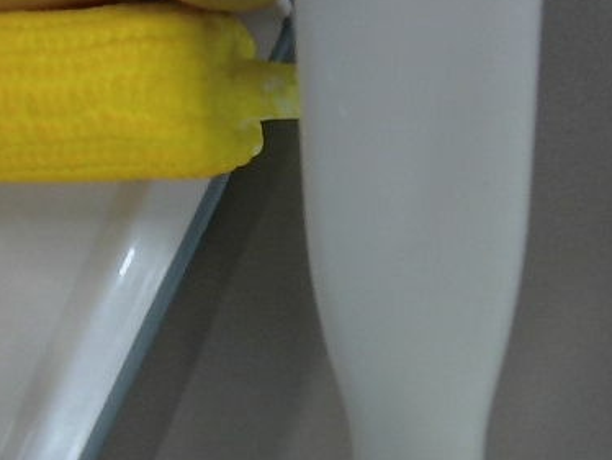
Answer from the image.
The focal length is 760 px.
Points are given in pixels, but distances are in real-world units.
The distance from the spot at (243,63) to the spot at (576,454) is 166 mm.
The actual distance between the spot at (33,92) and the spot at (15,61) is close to 10 mm.
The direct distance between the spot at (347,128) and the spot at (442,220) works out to 18 mm.
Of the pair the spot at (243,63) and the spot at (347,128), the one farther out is the spot at (243,63).
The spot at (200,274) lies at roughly 265 mm from the camera.
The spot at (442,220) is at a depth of 104 mm.
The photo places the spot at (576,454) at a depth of 246 mm.
